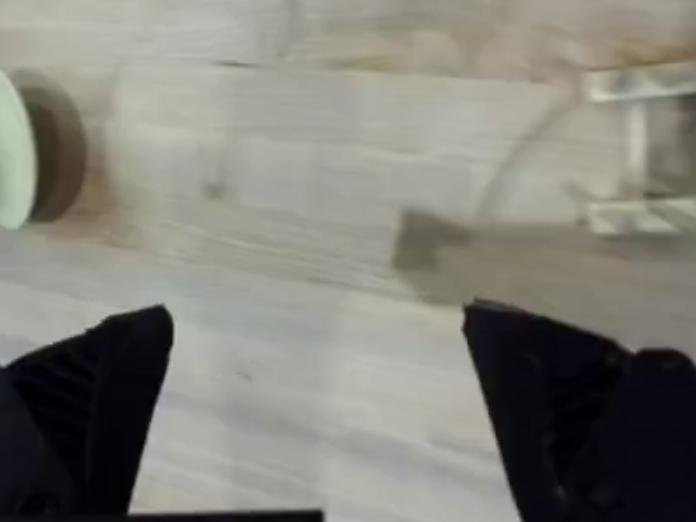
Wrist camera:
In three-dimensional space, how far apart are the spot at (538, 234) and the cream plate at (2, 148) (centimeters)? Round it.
38

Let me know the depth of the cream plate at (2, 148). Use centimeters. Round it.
46

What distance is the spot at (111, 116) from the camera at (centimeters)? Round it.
45

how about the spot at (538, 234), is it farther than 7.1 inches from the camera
yes

